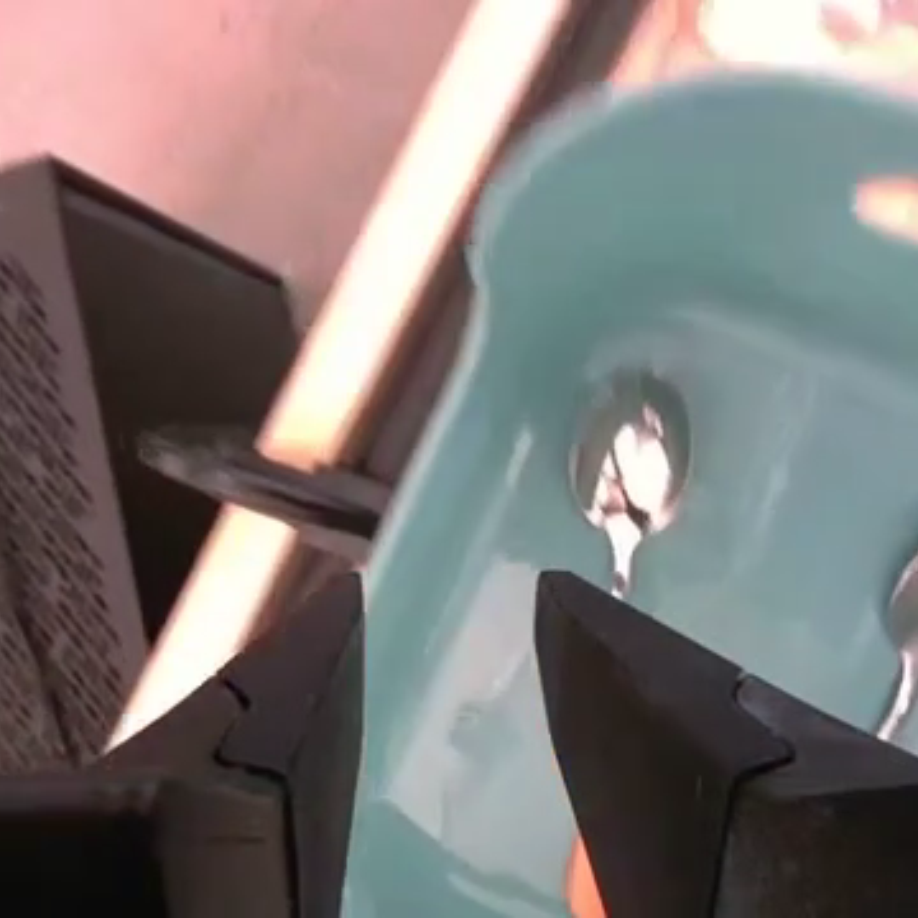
Operator: If air were blown at the teal bin seen at [914, 391] from the outside inward toward the photo's middle, which way would the teal bin seen at [914, 391] be pushed, right or left?
Robot: left
Operator: With pixel columns counted from the left edge, is the teal bin seen at [914, 391]'s column minus the centre column negative or positive?
Robot: positive
